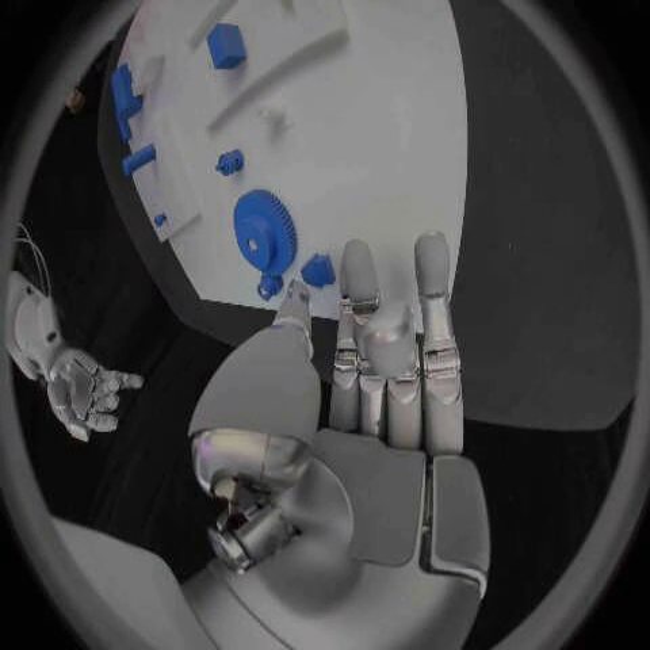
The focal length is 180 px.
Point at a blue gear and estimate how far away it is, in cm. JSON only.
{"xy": [264, 237], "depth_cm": 12.6}
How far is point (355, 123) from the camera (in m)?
0.075
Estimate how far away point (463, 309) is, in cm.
12.1
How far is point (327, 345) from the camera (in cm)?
23.1
